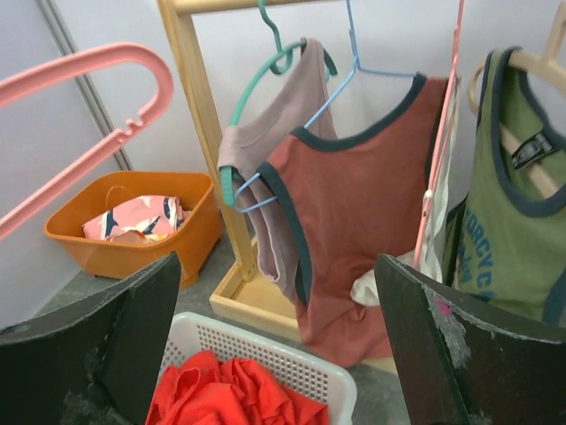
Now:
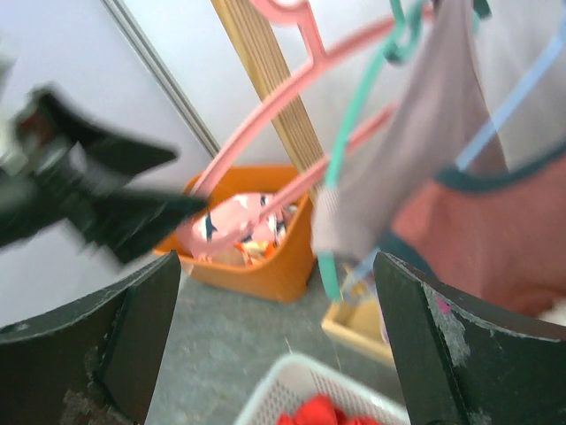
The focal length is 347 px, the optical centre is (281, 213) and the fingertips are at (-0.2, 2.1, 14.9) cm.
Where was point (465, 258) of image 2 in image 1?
[310, 194]
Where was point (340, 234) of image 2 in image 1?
[236, 157]
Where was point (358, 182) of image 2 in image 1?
[249, 131]
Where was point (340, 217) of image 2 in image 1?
[237, 146]
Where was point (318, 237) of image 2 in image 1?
[222, 158]
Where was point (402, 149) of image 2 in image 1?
[277, 125]
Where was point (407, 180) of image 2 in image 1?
[278, 141]
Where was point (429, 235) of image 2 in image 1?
[287, 167]
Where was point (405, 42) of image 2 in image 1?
[282, 64]
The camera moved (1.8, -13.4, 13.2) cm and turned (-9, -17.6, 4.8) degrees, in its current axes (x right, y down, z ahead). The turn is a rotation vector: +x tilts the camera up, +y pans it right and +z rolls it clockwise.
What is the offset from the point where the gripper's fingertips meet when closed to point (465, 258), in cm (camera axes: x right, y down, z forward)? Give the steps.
In image 1: (310, 194)
Lens distortion: small
Corrected for the turn = (310, 194) rotated by (9, 17.6, -4.8) degrees = (422, 127)
Parallax in y = 127 - 258 = -131 px
Pixels from centre = 127 - 213 = -86 px
Depth = (focal length × move down - pixels from centre × move ahead) / parallax = (347 × (-13.4) - (-86) × 13.2) / (-131) = (-4649.8 - (-1135.2)) / (-131) = -3514.6 / (-131) = 26.8 cm
Right of the camera ≈ 14.4 cm
Down from the camera ≈ 3.6 cm
From the fingertips = (right, down, depth) - fingertips = (14.4, 3.6, 26.8) - (-0.2, 2.1, 14.9) = (14.6, 1.5, 11.9) cm
Is that point where the fingertips would close? no
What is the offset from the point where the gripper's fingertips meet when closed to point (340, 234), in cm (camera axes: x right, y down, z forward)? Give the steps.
In image 1: (236, 157)
Lens distortion: small
Corrected for the turn = (236, 157) rotated by (9, 17.6, -4.8) degrees = (337, 98)
Parallax in y = 98 - 234 = -136 px
Pixels from centre = 98 - 213 = -115 px
Depth = (focal length × move down - pixels from centre × move ahead) / parallax = (347 × (-13.4) - (-115) × 13.2) / (-136) = (-4649.8 - (-1518)) / (-136) = -3131.8 / (-136) = 23.0 cm
Right of the camera = (x - centre x) × depth / focal length = (340 - 281) × 23.0 / 347 = 3.9 cm
Down from the camera = (y - centre y) × depth / focal length = (234 - 213) × 23.0 / 347 = 1.4 cm
From the fingertips = (right, down, depth) - fingertips = (3.9, 1.4, 23.0) - (-0.2, 2.1, 14.9) = (4.1, -0.7, 8.1) cm
Is that point where the fingertips would close? no
